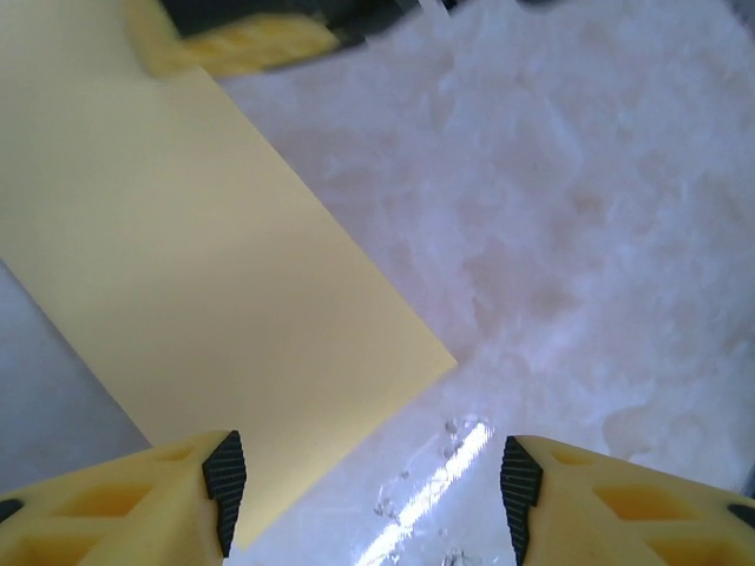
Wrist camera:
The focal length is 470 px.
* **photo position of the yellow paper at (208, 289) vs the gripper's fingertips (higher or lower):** higher
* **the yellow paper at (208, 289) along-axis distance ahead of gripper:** 9.7 cm
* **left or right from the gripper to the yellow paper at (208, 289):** left
